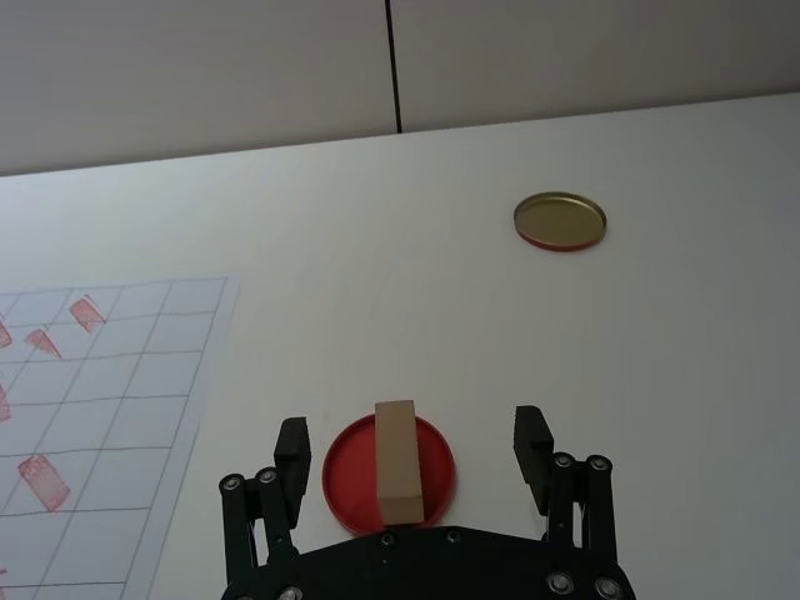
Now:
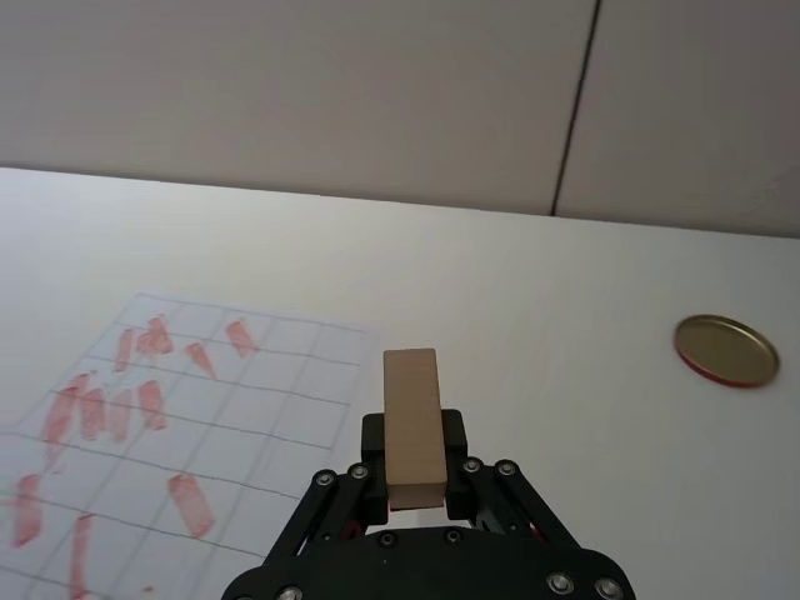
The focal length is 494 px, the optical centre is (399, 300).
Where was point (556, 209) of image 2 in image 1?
[401, 126]
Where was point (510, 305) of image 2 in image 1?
[358, 224]
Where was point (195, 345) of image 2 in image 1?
[37, 332]
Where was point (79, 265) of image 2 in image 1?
out of view
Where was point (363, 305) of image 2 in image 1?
[211, 255]
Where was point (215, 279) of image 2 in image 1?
[55, 263]
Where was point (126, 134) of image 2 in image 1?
out of view
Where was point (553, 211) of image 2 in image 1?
[399, 128]
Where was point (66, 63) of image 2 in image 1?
out of view
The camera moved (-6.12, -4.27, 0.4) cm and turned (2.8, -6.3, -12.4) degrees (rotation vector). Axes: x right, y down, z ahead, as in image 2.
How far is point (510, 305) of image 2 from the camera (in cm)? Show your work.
Match in image 1: (358, 224)
Lens distortion: small
Corrected for the turn = (358, 224) rotated by (-2.8, 6.3, 12.4) degrees = (427, 247)
Parallax in x = 427 − 510 = -83 px
Pixels from centre = 427 − 399 = 28 px
Depth = (focal length × move right − pixels from centre × move ahead) ÷ parallax = (494 × (-6.12) − 28 × 0.4) ÷ (-83) = (-3023.28 − 11.2) ÷ (-83) = -3034.48 ÷ (-83) = 36.6 cm
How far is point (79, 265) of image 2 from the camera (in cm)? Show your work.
Match in image 1: out of view, so can't triangulate
Depth ≈ 40.4 cm
